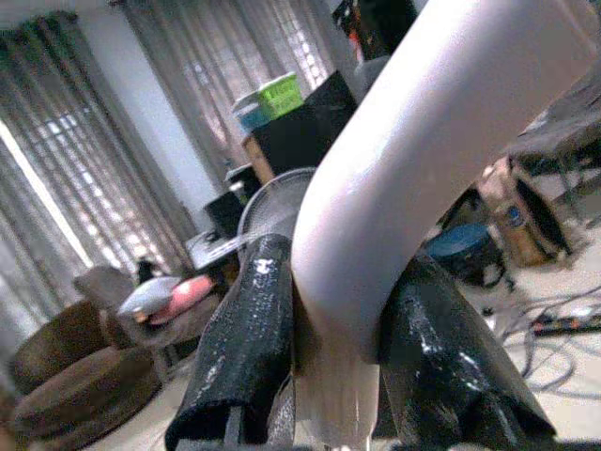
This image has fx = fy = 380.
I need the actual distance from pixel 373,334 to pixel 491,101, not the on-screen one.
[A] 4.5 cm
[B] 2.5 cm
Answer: [A]
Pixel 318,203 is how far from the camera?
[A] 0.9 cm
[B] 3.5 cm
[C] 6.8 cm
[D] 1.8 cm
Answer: [C]
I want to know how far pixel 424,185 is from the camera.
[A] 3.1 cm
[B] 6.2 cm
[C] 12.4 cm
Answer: [B]
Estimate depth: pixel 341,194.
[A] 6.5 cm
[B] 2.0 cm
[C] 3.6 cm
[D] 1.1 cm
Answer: [A]
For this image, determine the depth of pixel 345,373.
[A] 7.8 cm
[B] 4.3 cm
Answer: [A]
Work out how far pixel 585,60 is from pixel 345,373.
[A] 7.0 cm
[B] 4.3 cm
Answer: [A]
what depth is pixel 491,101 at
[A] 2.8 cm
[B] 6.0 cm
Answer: [B]
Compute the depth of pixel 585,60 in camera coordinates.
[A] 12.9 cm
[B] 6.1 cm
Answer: [B]
